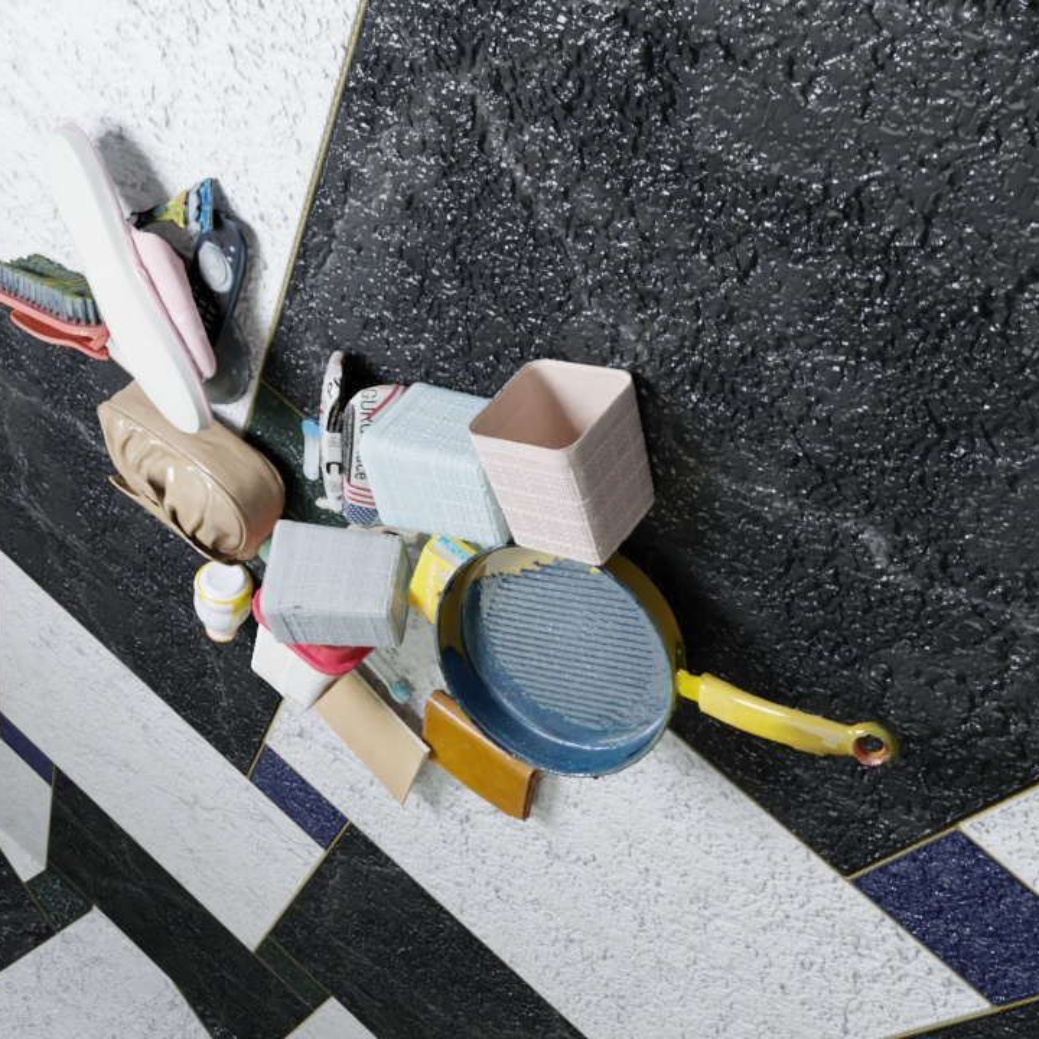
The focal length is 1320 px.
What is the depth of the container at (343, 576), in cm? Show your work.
Edge pixels: (262, 583), (407, 583)
Real size across the line of sight ≈ 12.7 cm
Size in pixels = 407 − 262 = 145 px
Distance from the camera = focal length × real size ÷ size in pixels = 1320 × 12.7 ÷ 145 = 115.6 cm
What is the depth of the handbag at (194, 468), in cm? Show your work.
Edge pixels: (101, 403), (269, 534)
Real size across the line of sight ≈ 20.7 cm
Size in pixels = √((269 − 101)² + (534 − 403)²) = 213 px
Distance from the camera = focal length × real size ÷ size in pixels = 1320 × 20.7 ÷ 213 = 128.3 cm
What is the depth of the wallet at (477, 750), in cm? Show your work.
Edge pixels: (424, 713), (532, 805)
Real size across the line of sight ≈ 14.2 cm
Size in pixels = √((532 − 424)² + (805 − 713)²) = 142 px
Distance from the camera = focal length × real size ÷ size in pixels = 1320 × 14.2 ÷ 142 = 132.0 cm
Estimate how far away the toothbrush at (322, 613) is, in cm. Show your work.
Edge pixels: (307, 523), (307, 707)
Real size across the line of sight ≈ 18.7 cm
Size in pixels = 707 − 523 = 184 px
Distance from the camera = focal length × real size ÷ size in pixels = 1320 × 18.7 ÷ 184 = 134.2 cm
